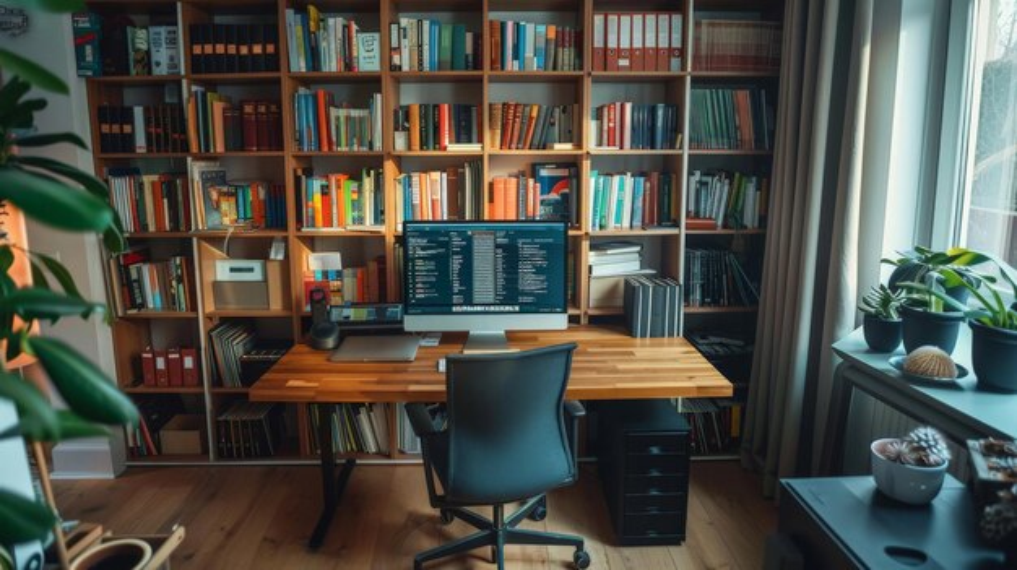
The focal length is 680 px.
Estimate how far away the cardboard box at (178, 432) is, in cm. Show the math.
Edges: (158, 437), (204, 437)
Actual size: about 21.9 cm
Size in the image = 204 - 158 = 46 px
Distance = focal length * actual size / size in the image = 680 * 21.9 / 46 = 323.7 cm
